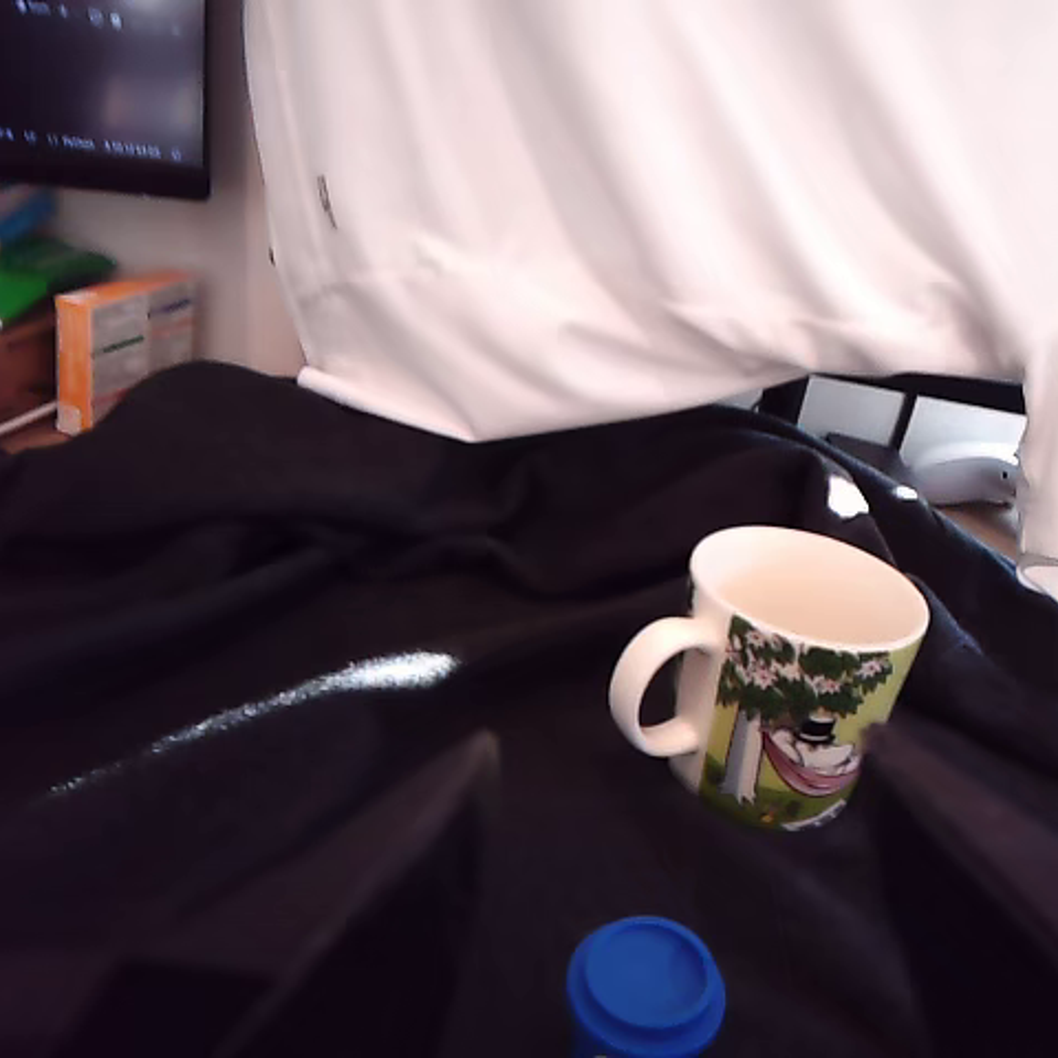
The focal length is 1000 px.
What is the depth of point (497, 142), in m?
0.436
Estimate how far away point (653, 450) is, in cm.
49.1
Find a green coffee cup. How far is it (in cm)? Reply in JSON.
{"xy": [807, 688], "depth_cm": 30.7}
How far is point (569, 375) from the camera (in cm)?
45.9
